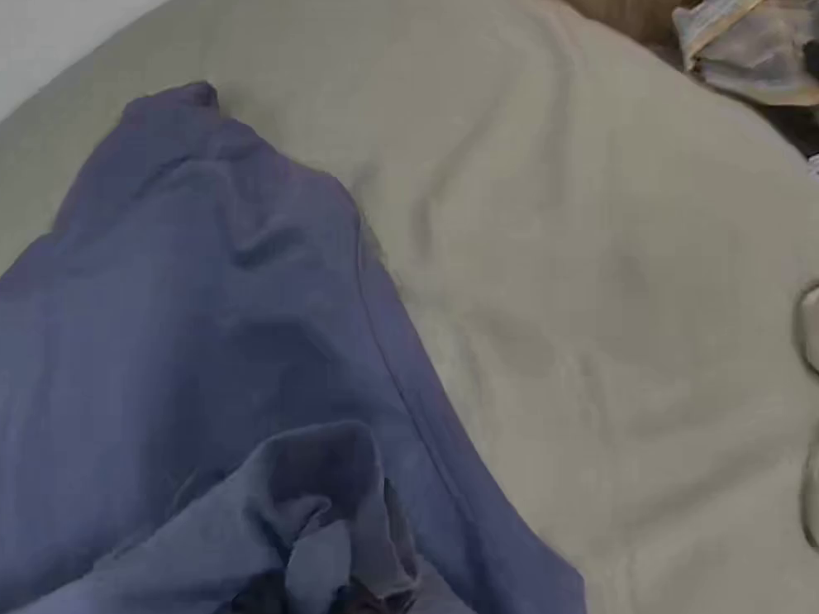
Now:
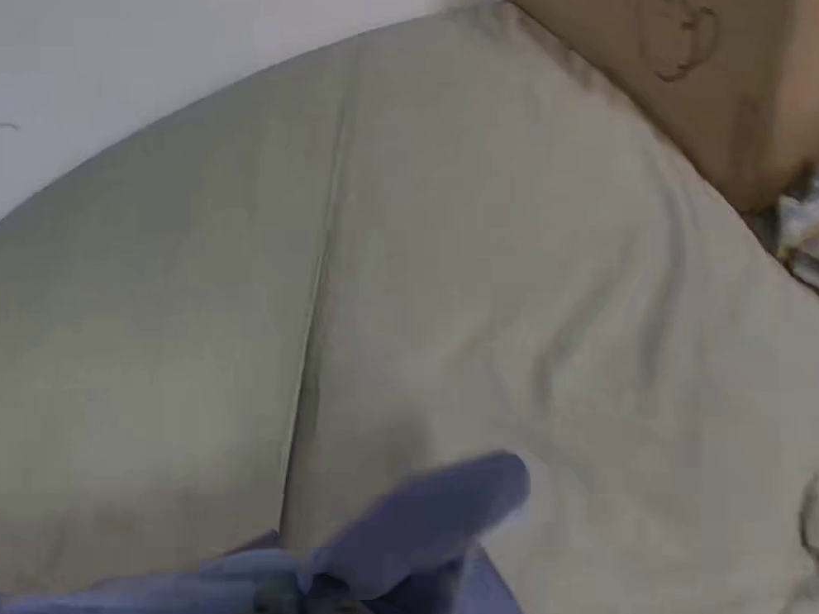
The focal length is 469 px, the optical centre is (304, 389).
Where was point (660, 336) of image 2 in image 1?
[563, 161]
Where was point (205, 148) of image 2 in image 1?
[70, 108]
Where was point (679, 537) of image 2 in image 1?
[640, 382]
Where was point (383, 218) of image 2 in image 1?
[236, 117]
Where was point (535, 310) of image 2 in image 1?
[406, 161]
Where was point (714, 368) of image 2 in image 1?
[637, 185]
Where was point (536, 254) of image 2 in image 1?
[403, 109]
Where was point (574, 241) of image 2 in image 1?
[445, 90]
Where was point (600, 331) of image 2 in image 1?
[487, 167]
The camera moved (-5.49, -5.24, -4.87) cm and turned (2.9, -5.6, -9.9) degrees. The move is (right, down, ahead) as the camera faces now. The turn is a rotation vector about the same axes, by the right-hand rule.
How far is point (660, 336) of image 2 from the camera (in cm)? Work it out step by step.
Match in image 1: (563, 161)
Lens distortion: too large to triangulate
Depth by eye ≈ 25.4 cm
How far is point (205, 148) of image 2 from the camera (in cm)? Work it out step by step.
Match in image 1: (70, 108)
Lens distortion: too large to triangulate
Depth by eye ≈ 59.3 cm
